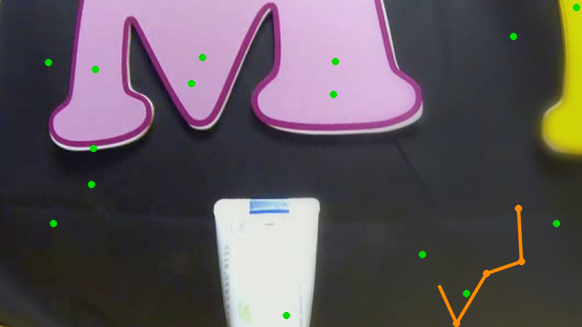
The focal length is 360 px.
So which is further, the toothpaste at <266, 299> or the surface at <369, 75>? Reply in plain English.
The surface at <369, 75> sits farther back.
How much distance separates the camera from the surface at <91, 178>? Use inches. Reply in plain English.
Looks like 12.5 inches.
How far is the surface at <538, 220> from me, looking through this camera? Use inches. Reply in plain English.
Around 12.1 inches.
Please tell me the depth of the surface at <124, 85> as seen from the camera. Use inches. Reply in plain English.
I'd say 11.7 inches.
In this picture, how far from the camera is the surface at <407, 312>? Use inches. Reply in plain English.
Close to 13.1 inches.
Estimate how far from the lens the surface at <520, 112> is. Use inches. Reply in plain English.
11.7 inches or so.
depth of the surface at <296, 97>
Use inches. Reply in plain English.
Roughly 11.8 inches from the viewpoint.
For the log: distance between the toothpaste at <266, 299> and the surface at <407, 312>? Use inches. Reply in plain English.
Straight line: 11.3 inches.
